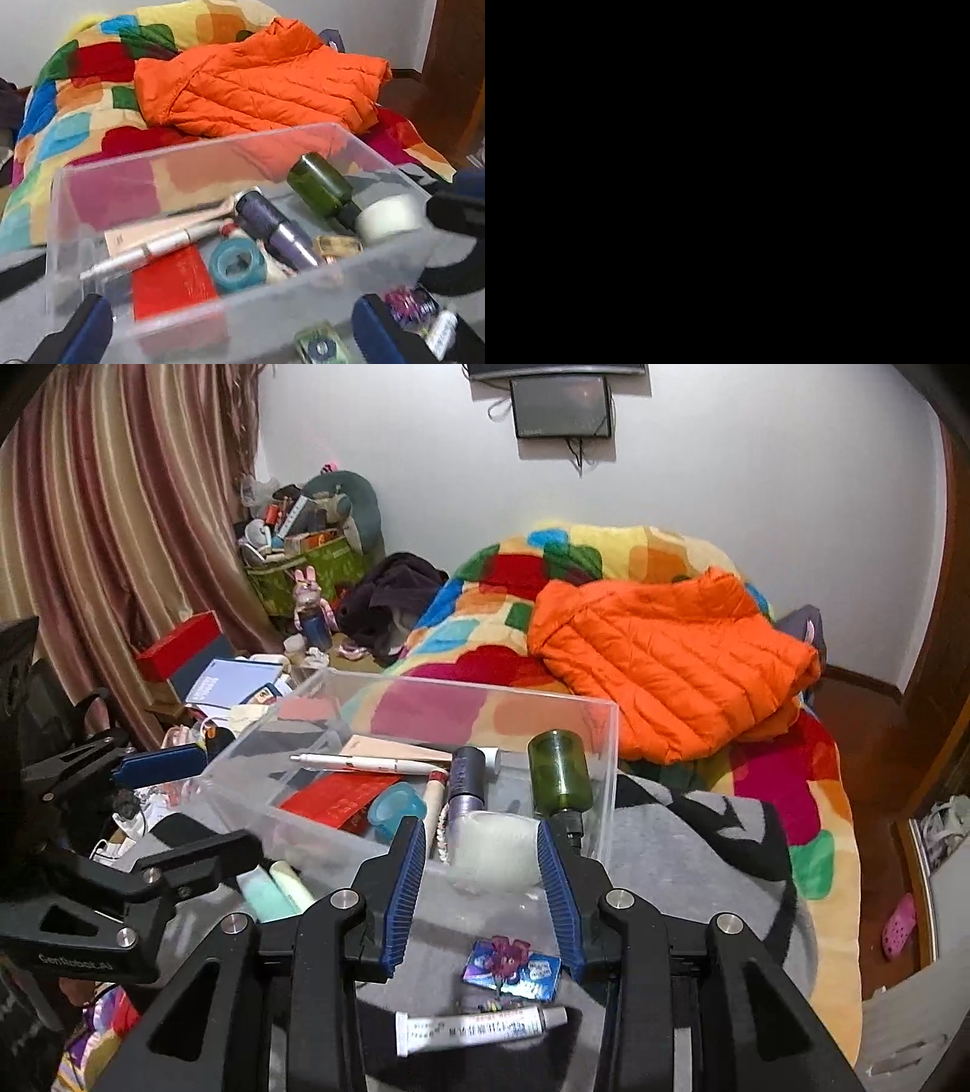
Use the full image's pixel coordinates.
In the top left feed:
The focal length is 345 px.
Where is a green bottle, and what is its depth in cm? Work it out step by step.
Position in the image: (319, 183)
Endpoints: (313, 211), (345, 179)
Size in the image = sqrt((345 - 313)**2 + (211 - 179)**2) = 45 px
Actual size ~ 4.1 cm
Distance = focal length * actual size / size in the image = 345 * 4.1 / 45 = 31.4 cm
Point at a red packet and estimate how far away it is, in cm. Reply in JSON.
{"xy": [174, 284], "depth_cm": 22.5}
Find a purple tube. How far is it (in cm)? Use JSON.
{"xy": [277, 231], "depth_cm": 26.7}
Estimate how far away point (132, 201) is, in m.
0.29
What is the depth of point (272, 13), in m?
0.91
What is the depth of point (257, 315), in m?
0.17
